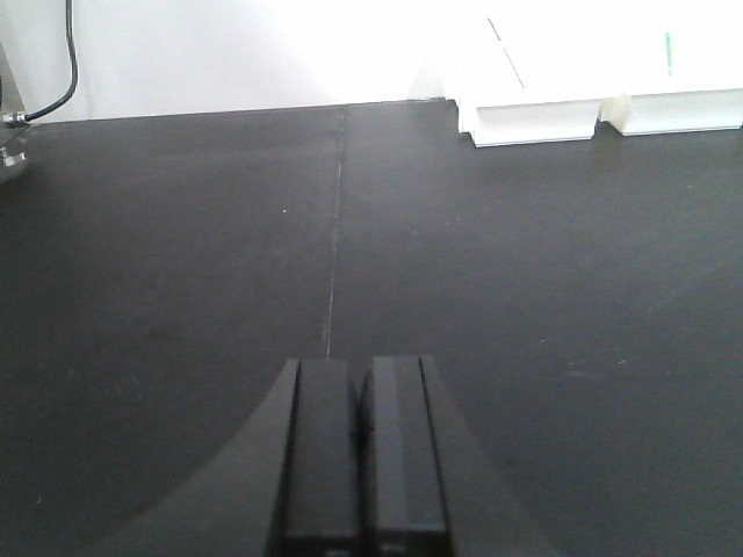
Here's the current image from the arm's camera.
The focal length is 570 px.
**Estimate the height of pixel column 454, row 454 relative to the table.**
Pixel column 454, row 454 is 0.166 metres above the table.

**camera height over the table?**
The camera is 0.236 metres above the table.

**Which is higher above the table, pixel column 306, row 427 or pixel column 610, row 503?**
Of pixel column 306, row 427 and pixel column 610, row 503, pixel column 306, row 427 is higher.

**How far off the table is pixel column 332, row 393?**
Measured up from the table, pixel column 332, row 393 is at 0.164 metres.

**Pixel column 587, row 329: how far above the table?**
Measured up from the table, pixel column 587, row 329 is at 0.000 metres.

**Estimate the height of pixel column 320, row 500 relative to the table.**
Pixel column 320, row 500 is 0.167 metres above the table.

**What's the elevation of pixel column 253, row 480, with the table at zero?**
Relative to the table, the height of pixel column 253, row 480 is 0.171 metres.

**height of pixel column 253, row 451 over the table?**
Measured up from the table, pixel column 253, row 451 is at 0.169 metres.

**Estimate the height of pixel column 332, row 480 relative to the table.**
Measured up from the table, pixel column 332, row 480 is at 0.167 metres.

